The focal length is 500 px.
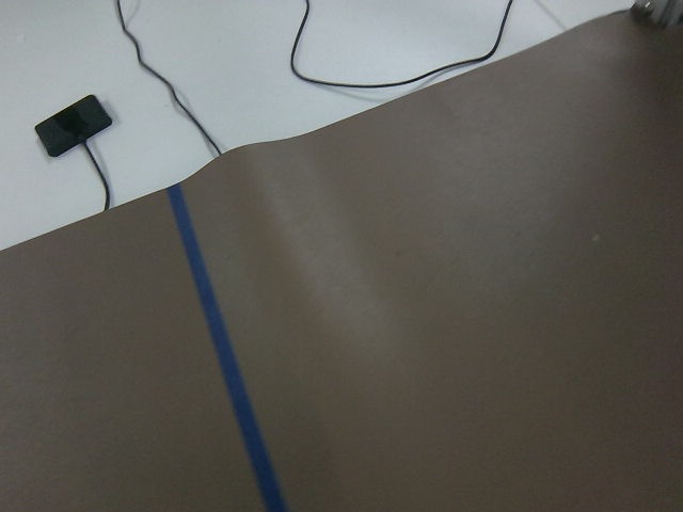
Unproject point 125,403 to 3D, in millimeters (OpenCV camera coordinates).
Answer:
(-121, 81, 276)

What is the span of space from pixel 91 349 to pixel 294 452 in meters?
0.14

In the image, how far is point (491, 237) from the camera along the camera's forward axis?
0.30m

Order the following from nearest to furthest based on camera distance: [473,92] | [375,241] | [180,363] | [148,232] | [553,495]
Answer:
1. [553,495]
2. [180,363]
3. [375,241]
4. [148,232]
5. [473,92]

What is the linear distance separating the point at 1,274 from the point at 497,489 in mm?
329

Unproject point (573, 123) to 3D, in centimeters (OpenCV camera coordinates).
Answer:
(15.8, -9.2, 33.7)

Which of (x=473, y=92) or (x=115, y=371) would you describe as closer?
(x=115, y=371)

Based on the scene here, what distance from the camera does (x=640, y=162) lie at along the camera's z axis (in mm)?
313

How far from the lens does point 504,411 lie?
25.3cm

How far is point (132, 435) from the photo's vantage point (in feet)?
0.88

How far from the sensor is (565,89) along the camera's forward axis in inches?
13.89

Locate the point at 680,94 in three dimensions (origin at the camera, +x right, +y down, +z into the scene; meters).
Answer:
(0.229, -0.111, 0.332)

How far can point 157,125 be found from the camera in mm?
464

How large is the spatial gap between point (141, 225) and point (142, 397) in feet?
0.38

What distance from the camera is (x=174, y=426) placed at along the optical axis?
0.877 ft

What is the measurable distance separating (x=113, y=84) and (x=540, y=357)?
0.47 meters

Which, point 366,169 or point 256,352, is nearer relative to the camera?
point 256,352

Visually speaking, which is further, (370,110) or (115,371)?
(370,110)

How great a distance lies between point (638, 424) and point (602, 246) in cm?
10.1

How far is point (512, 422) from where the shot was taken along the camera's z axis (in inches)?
9.83

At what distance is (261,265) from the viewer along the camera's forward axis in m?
0.31

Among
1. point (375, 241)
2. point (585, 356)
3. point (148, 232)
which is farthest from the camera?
point (148, 232)
